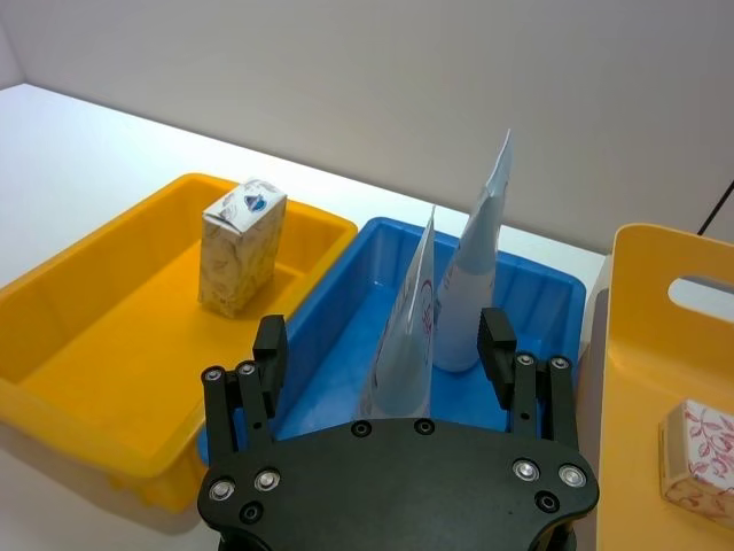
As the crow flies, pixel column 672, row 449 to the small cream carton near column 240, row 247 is 319 mm.
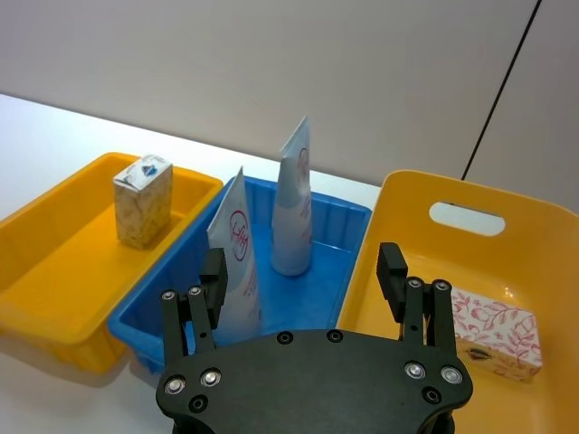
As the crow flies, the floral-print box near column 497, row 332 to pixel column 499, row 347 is 16 mm.
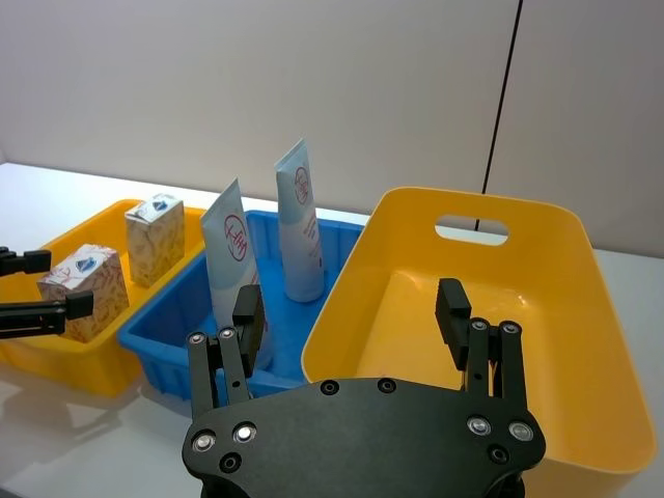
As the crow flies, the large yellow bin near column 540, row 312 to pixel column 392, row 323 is 155 mm.
